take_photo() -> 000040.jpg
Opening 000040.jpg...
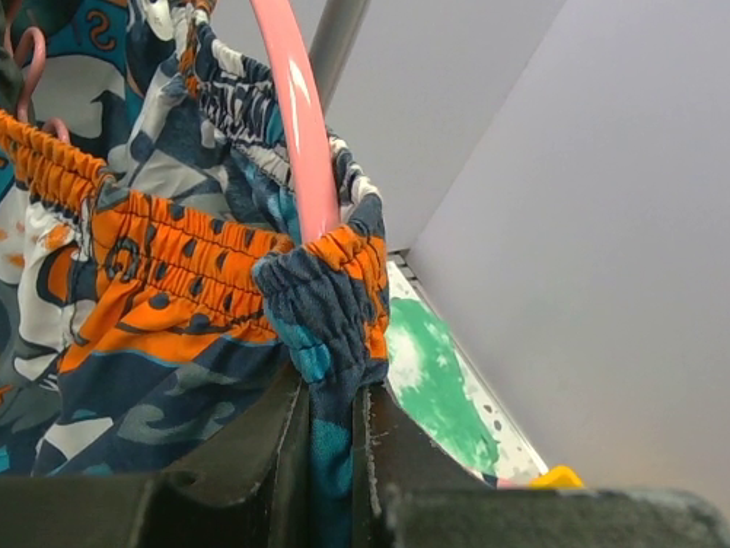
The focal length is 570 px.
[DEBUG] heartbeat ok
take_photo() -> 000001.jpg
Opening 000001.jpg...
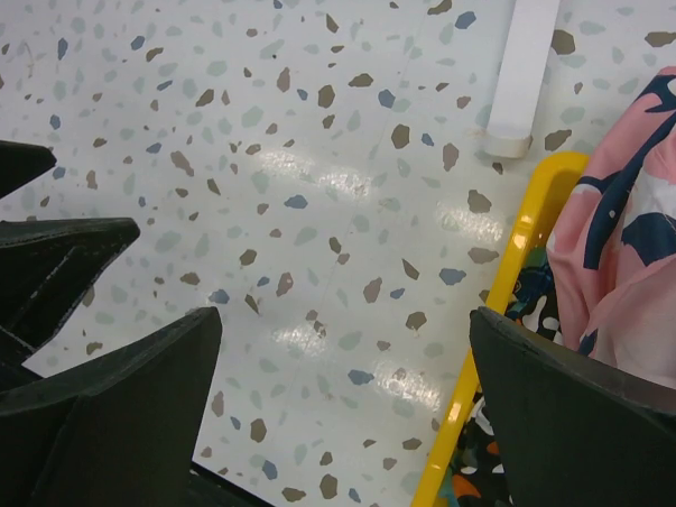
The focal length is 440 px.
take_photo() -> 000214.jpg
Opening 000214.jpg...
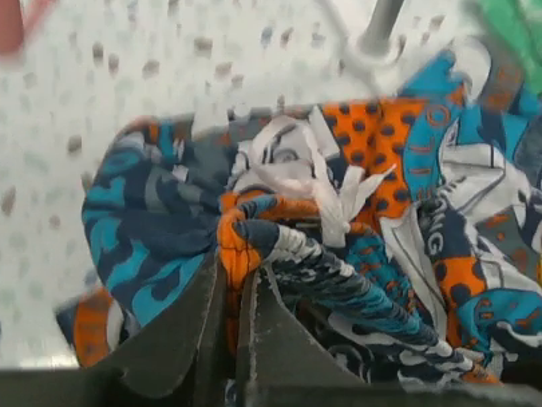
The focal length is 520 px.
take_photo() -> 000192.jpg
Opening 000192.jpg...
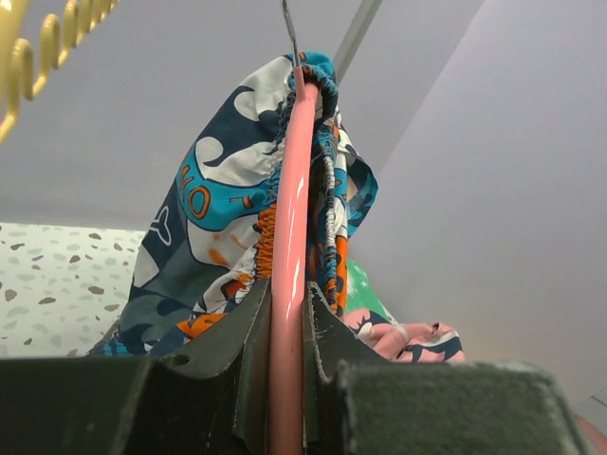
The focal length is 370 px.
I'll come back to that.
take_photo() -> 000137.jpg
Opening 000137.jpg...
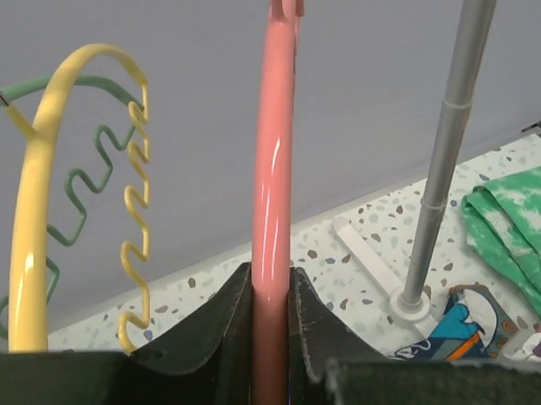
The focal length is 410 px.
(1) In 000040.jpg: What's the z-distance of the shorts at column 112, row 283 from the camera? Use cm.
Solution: 16.0 cm
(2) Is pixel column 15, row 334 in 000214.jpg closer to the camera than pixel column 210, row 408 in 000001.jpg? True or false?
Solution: false
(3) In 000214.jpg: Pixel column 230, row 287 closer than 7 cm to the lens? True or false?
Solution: false
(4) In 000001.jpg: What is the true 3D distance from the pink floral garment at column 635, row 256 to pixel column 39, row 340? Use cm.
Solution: 26.9 cm
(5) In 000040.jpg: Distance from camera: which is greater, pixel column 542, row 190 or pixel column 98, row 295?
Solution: pixel column 542, row 190
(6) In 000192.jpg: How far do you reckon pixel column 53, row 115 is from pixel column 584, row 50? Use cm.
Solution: 91.1 cm
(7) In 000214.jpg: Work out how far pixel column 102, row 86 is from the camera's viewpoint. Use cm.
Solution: 54.0 cm
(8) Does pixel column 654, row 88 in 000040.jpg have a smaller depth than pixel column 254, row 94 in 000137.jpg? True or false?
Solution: false
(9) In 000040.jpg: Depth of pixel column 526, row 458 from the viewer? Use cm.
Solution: 75.5 cm
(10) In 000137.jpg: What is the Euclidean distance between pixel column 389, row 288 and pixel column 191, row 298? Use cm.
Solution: 31.0 cm
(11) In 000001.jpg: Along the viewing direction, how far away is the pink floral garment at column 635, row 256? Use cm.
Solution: 17.2 cm
